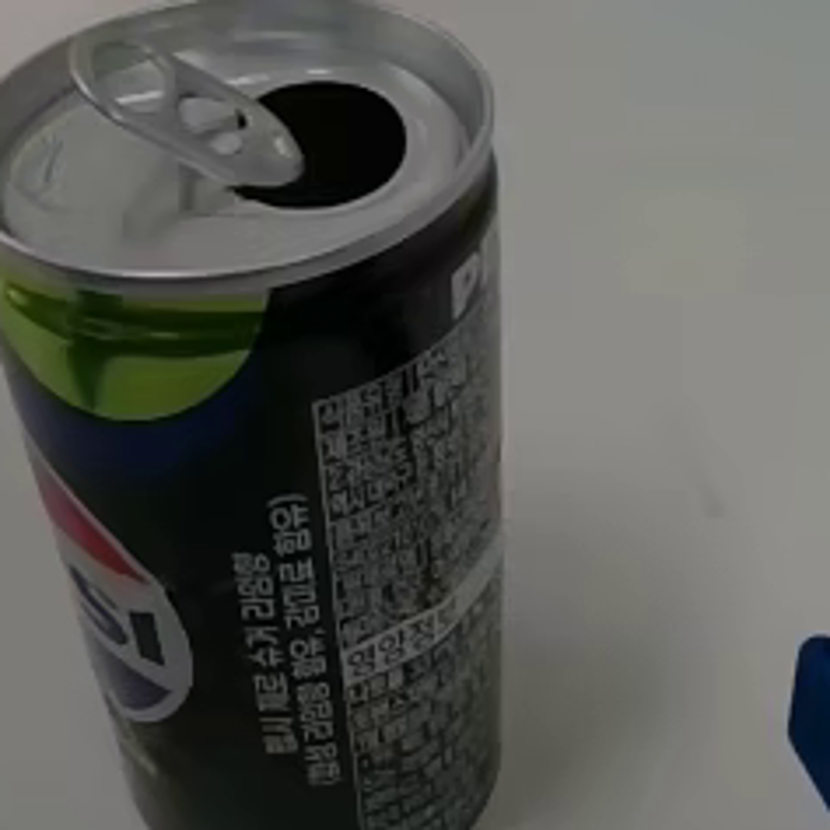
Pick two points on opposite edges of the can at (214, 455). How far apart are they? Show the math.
True size ~ 5.0 cm
Opposite edges: (28, 464), (500, 443)
Apparent size = sqrt((500 - 28)**2 + (464 - 443)**2) = 472 px
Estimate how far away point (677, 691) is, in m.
0.197
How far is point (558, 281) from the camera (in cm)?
27.4
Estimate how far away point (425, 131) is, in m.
0.134
